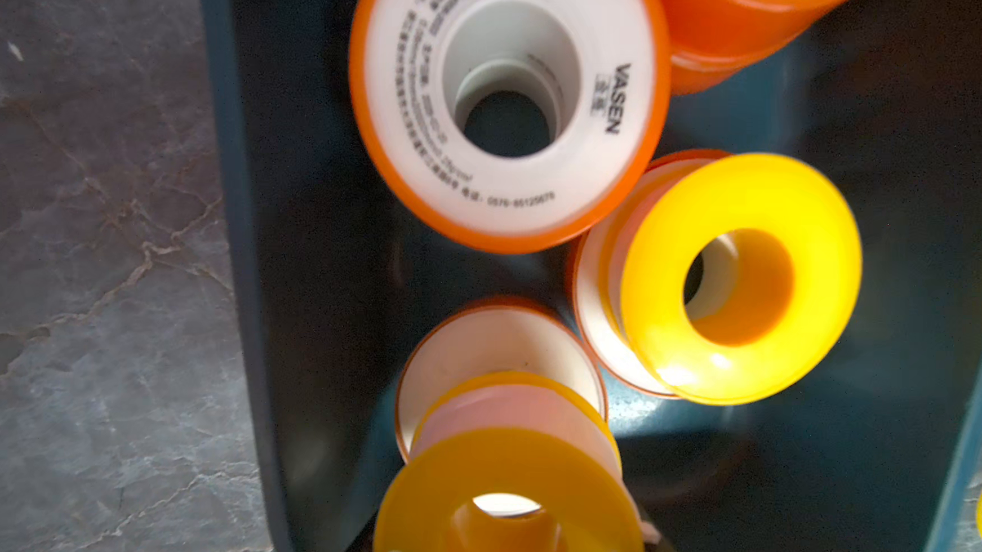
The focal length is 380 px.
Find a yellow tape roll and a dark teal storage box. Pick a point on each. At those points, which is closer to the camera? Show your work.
Yellow tape roll: pixel (724, 358), depth: about 9.6 cm
Dark teal storage box: pixel (799, 492), depth: about 12.4 cm
Depths: 9.6 < 12.4
Closer: yellow tape roll
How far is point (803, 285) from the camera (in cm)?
9.2
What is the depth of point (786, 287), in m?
0.094
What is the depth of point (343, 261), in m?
0.115
